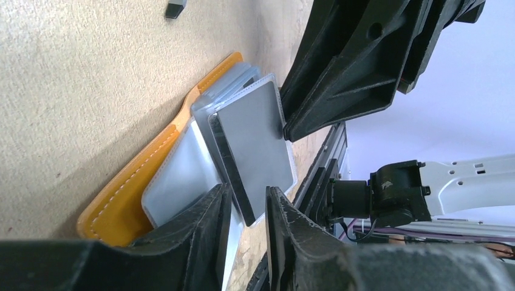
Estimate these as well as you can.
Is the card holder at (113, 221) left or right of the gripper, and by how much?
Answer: left: 0.050 meters
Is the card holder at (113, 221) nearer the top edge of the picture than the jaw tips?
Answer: no
